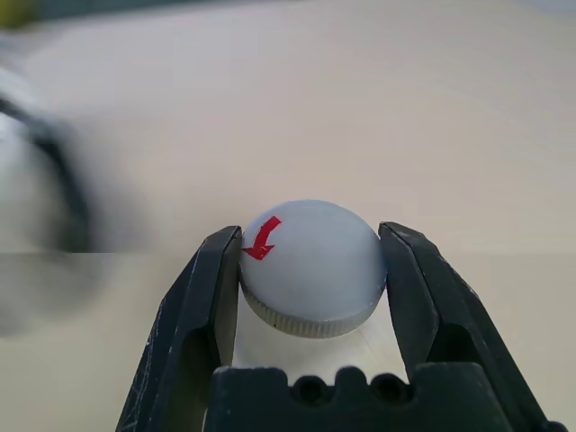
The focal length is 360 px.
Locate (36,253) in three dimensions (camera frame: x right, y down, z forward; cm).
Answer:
(-19.8, 3.1, 28.4)

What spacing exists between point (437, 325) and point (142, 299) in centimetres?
23.3

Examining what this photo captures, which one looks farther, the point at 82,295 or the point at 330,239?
the point at 82,295

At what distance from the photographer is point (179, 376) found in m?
0.069

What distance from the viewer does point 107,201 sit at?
0.329m

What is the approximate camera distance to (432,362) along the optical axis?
84mm

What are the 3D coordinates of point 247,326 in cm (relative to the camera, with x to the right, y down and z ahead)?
(-2.4, 7.8, 24.8)

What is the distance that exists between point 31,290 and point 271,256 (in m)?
0.238

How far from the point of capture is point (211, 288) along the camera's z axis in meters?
0.089

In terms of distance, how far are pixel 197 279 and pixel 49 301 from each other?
0.226 m

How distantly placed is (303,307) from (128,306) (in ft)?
0.643

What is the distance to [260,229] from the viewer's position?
0.403 ft

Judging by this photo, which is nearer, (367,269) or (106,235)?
(367,269)

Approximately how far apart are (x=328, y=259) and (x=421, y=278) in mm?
32

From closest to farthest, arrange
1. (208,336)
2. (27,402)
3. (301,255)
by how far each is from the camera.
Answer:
(208,336)
(301,255)
(27,402)

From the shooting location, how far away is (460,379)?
60mm

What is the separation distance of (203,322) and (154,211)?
26.6 centimetres

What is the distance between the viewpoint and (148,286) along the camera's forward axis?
0.271 m

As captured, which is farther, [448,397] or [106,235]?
[106,235]

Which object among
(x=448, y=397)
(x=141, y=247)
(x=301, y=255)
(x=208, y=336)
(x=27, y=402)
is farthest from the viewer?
(x=141, y=247)

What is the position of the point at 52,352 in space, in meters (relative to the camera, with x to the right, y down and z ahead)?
(-0.151, 0.091, 0.232)

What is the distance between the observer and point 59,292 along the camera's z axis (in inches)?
10.34

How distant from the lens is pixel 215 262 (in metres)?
0.099
